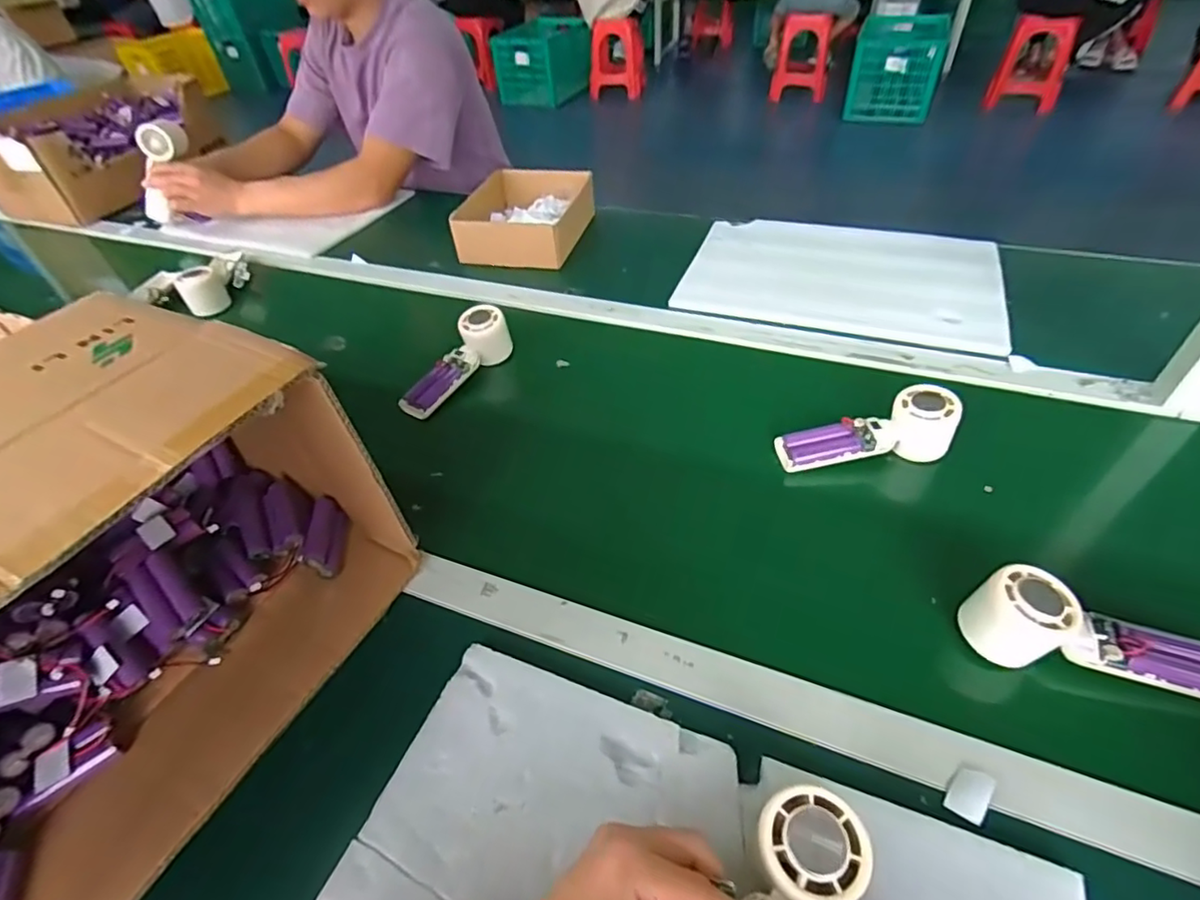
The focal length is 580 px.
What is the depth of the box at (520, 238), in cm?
94.0
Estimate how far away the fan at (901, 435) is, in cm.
56.3
